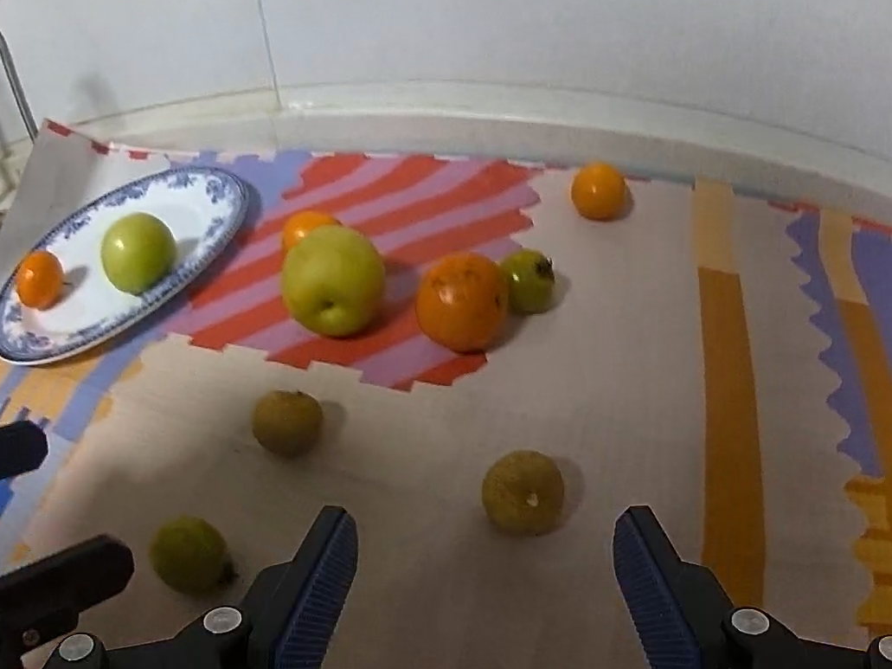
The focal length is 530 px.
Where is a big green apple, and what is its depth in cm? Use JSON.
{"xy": [332, 281], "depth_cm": 21.9}
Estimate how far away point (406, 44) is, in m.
0.304
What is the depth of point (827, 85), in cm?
24.4
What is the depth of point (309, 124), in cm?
35.1
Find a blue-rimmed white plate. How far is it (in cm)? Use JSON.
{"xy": [217, 192], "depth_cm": 33.9}
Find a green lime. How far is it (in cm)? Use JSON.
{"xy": [189, 553], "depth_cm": 15.0}
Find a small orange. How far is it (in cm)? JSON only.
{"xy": [39, 279], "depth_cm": 25.8}
